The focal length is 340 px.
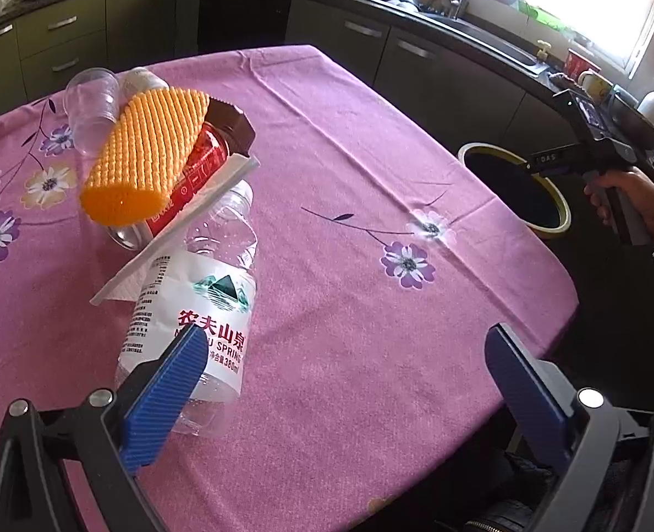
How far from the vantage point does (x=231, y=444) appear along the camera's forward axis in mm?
171

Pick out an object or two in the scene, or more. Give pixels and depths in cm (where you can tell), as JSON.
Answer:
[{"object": "red can", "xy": [200, 165], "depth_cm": 22.8}, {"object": "clear plastic cup", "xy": [87, 104]}, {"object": "flat white card", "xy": [179, 227], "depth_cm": 17.4}, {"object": "clear water bottle", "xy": [200, 308]}, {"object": "orange bumpy foam sleeve", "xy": [145, 159], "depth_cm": 16.1}]

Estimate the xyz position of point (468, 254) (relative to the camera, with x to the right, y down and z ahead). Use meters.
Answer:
(0.133, -0.009, 0.299)

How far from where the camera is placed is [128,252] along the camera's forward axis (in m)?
0.23

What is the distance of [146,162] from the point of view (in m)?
0.16

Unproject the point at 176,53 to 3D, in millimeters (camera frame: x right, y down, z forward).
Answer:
(-847, -1129, 1444)

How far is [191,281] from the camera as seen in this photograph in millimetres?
169

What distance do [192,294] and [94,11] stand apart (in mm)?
1721

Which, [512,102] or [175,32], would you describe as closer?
[512,102]

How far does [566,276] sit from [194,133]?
0.39 metres

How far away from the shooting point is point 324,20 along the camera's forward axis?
2.774 feet

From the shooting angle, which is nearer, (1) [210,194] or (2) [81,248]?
(1) [210,194]

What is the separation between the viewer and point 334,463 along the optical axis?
0.17 meters

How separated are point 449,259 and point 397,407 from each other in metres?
0.15

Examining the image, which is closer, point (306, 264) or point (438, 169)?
point (306, 264)

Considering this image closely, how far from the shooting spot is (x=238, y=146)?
0.28 metres

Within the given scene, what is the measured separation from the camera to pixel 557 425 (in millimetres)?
62

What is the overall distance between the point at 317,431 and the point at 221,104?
26.2 cm
